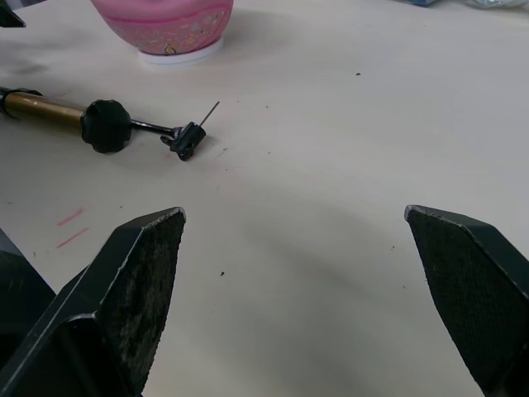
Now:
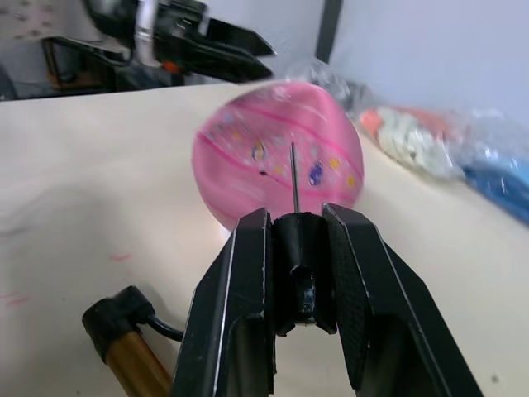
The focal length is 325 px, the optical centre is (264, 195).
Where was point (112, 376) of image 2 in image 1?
[78, 142]
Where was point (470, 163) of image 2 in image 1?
out of view
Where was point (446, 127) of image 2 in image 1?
out of view
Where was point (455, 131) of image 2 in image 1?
out of view
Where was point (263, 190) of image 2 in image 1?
out of view
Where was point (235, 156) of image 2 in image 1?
out of view
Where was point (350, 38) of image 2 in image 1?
out of view
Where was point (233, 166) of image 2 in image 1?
out of view
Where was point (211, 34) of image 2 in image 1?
out of view
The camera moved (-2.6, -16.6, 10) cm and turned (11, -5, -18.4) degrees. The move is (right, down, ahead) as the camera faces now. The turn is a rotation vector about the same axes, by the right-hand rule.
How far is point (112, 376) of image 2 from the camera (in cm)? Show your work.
Match in image 1: (78, 142)
Lens distortion: small
Without the rotation = (78, 142) rotated by (-11, 5, 18.4) degrees = (133, 157)
Parallax in y = 157 - 376 = -219 px
Pixels from centre = 157 - 195 = -38 px
Depth = (focal length * move down - pixels from centre * move ahead) / parallax = (325 * (-16.6) - (-38) * 10) / (-219) = (-5395 - (-380)) / (-219) = -5015 / (-219) = 22.9 cm
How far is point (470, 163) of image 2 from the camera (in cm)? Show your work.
Match in image 1: out of view, so can't triangulate
Depth ≈ 51.0 cm
